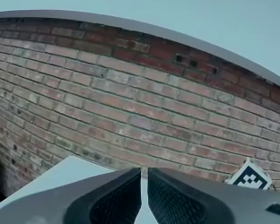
### From the camera, how far is point (x=59, y=200)?
5.7 cm.

### the depth at point (x=112, y=125)?
64.7 cm.

### What's the depth of point (x=230, y=93) in this frame?
61.2 cm.

### Please report the distance between the lens and point (x=253, y=123).
61.2 cm.

### At what distance from the camera does point (x=237, y=93) appear?
60.9 cm.

### What's the depth to point (x=203, y=143)?
63.1 cm.

### What is the true 3D distance from point (x=230, y=93) to point (x=59, y=200)?
76.0 cm.

